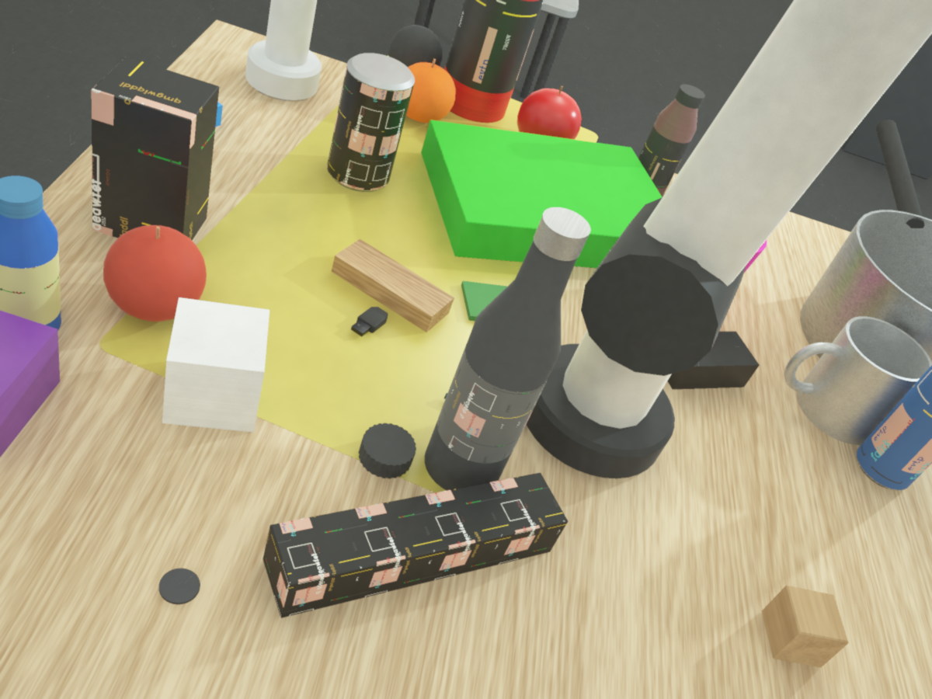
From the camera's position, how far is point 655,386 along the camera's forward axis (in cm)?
67.5

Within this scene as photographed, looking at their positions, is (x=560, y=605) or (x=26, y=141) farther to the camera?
(x=26, y=141)

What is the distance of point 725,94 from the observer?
3.494 meters

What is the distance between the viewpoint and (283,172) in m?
0.887

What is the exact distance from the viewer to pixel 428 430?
2.261 feet

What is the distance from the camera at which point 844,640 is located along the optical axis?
23.79 inches

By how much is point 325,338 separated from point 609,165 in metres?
0.431

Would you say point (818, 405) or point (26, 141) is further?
point (26, 141)

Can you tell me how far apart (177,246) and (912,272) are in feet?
2.595

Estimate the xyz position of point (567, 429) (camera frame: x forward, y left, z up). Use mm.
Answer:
(684, -79, -62)

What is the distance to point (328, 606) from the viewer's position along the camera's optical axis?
0.557m

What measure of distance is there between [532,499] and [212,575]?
21.8 centimetres

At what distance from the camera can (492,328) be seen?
56.2cm

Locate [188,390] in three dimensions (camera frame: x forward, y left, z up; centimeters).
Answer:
(60.4, 19.0, -2.8)

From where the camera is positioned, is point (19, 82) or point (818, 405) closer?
point (818, 405)

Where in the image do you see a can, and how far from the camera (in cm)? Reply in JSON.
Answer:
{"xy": [370, 121], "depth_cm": 84.1}

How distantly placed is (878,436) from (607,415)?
0.889 ft

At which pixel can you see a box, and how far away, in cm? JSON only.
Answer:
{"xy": [408, 542], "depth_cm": 56.1}

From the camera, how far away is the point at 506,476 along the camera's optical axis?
67.8 centimetres
